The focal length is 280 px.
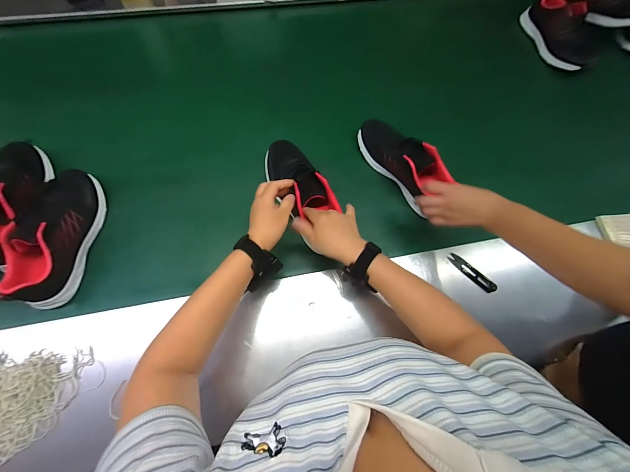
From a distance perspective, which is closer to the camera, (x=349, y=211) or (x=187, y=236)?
(x=349, y=211)

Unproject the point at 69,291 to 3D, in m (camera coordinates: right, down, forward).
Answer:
(-0.446, 0.102, 0.517)

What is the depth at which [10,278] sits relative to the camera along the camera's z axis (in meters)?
0.479

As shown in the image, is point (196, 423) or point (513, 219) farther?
point (513, 219)

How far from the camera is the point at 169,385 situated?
32.9 centimetres

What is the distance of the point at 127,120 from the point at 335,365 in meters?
0.741

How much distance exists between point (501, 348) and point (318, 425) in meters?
0.268

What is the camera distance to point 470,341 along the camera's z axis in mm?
366

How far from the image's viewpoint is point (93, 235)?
1.823 feet

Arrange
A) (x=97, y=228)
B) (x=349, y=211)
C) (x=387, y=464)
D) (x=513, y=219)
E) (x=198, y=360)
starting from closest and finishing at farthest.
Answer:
(x=387, y=464), (x=198, y=360), (x=513, y=219), (x=349, y=211), (x=97, y=228)

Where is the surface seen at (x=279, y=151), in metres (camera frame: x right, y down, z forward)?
(-0.074, -0.178, 0.589)

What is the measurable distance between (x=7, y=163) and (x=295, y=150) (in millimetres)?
566

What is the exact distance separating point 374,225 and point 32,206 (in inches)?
24.75

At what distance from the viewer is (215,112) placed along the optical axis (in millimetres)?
803

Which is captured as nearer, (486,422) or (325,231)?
(486,422)

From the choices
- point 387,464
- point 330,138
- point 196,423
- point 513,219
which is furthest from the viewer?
point 330,138

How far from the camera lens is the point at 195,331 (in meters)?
0.361

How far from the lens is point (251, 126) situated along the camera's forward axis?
841mm

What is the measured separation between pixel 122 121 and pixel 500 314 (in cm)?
92.5

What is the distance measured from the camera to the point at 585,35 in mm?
775

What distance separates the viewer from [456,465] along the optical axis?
0.595 ft

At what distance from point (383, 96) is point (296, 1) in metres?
0.393

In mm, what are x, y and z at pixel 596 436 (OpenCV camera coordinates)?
(198, 141, 194)
